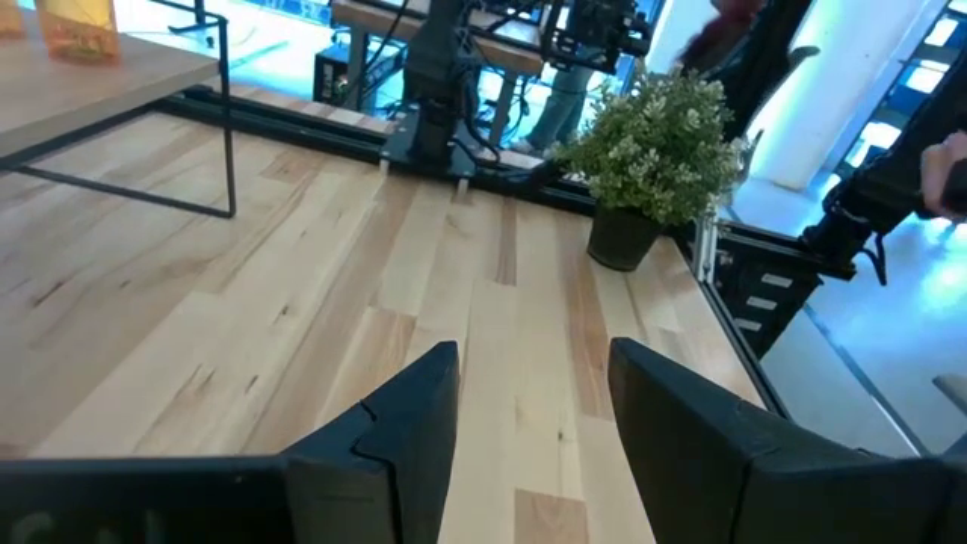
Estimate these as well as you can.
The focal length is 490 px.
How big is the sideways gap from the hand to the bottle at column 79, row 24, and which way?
0.273 m to the left
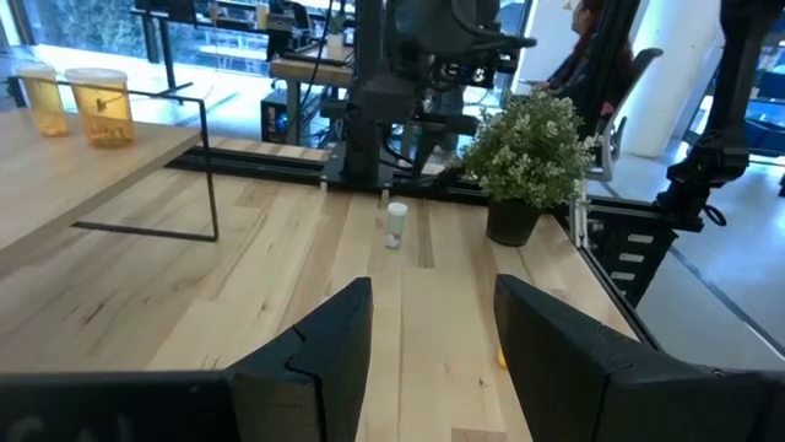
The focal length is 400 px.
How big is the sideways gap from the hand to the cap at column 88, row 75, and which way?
0.277 m to the left
